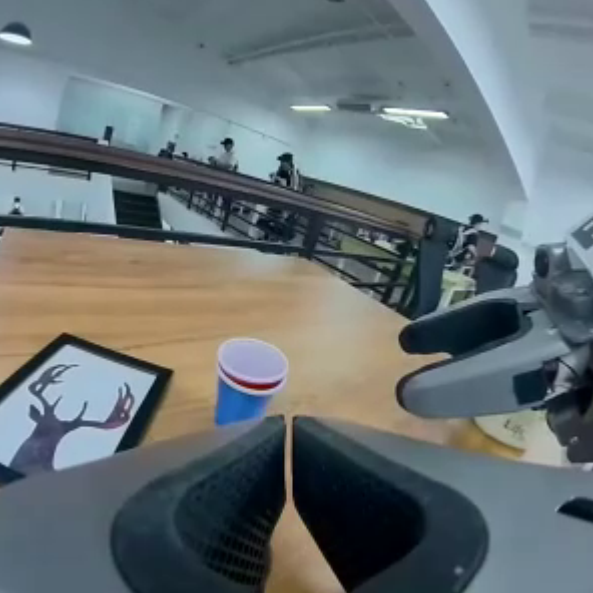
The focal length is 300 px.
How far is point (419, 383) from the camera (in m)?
0.155
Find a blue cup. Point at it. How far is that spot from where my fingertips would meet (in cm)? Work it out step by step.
Where the fingertips would meet: pixel (304, 413), depth ≈ 11.0 cm
Blue cup: pixel (249, 379), depth ≈ 27.9 cm
Ahead = object depth − fingertip depth = 27.9 − 11.0 = 16.9 cm
Right of the fingertips ≈ -4.0 cm
Down from the fingertips ≈ 4.7 cm
Straight-line distance = √(ahead² + right² + down²) = √(16.9² + (-4.0)² + 4.7²) = 18.0 cm
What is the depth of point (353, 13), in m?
3.059
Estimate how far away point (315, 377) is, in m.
0.459
